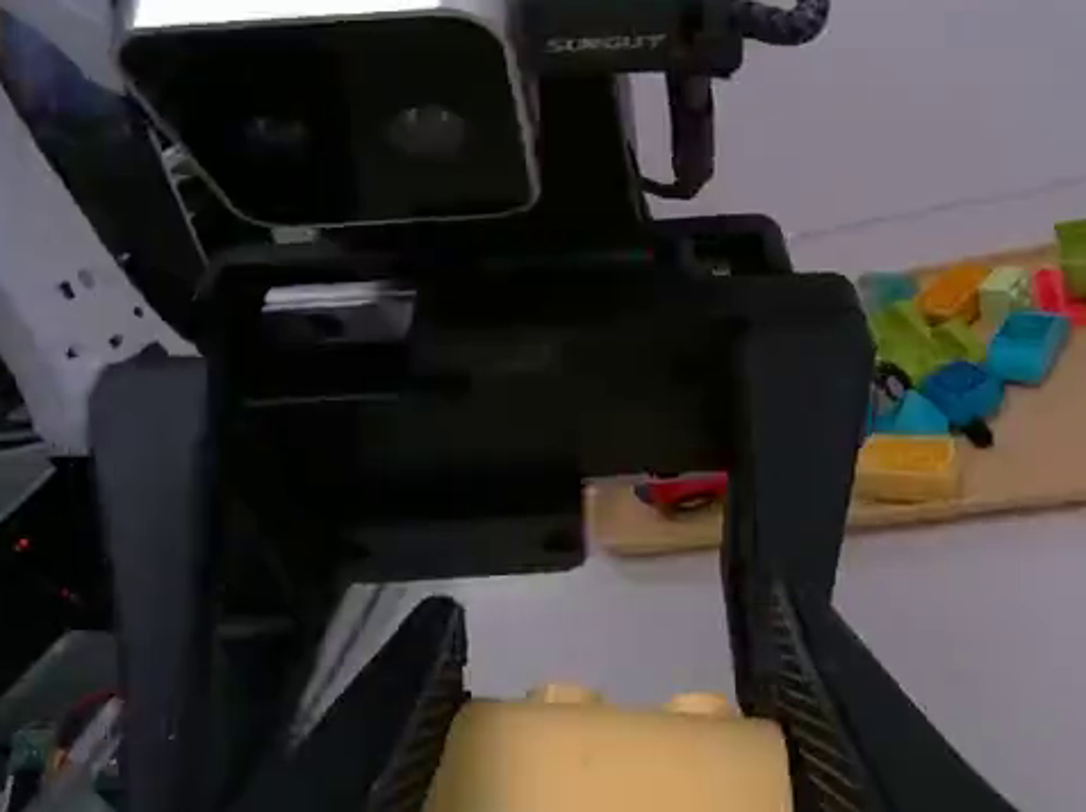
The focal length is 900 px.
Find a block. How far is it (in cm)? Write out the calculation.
Pixel: (898, 467)
Opposite edges: (908, 437), (908, 501)
Apparent span = 501 − 437 = 64 px
Real span ≈ 3.5 cm
Distance = focal length × real span / apparent span = 900 × 3.5 / 64 = 49.2 cm
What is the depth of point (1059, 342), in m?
0.550
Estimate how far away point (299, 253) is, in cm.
15.2
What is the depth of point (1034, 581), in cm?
41.8
